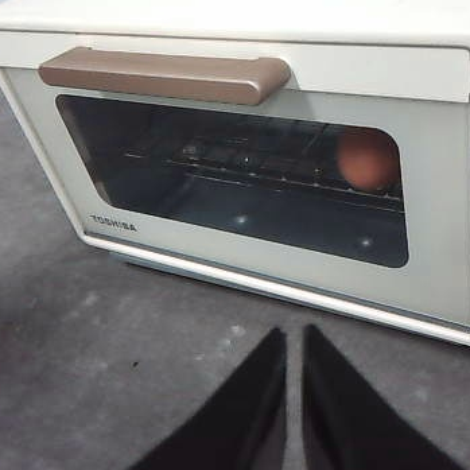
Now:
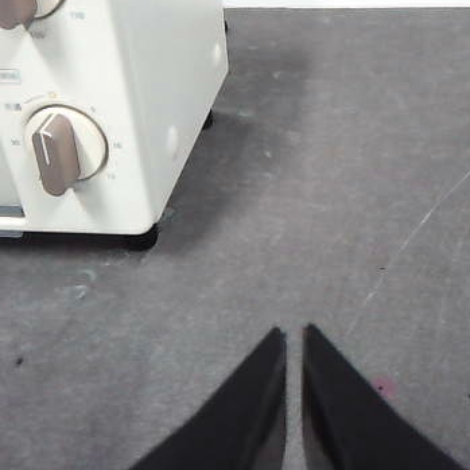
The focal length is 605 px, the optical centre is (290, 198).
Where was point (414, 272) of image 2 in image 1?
out of view
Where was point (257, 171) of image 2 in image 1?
out of view
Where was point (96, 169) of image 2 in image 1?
out of view
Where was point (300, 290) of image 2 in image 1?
out of view
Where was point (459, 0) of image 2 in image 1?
out of view
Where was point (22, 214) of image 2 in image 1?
out of view
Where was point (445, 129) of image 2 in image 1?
out of view
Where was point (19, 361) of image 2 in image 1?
out of view
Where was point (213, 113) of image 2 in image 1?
out of view
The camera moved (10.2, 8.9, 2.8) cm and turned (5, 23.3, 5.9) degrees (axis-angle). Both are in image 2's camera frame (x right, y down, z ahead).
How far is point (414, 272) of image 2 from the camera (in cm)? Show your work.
In image 1: out of view, so can't triangulate
Depth ≈ 31.1 cm
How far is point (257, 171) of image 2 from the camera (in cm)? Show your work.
In image 1: out of view, so can't triangulate
Depth ≈ 39.7 cm
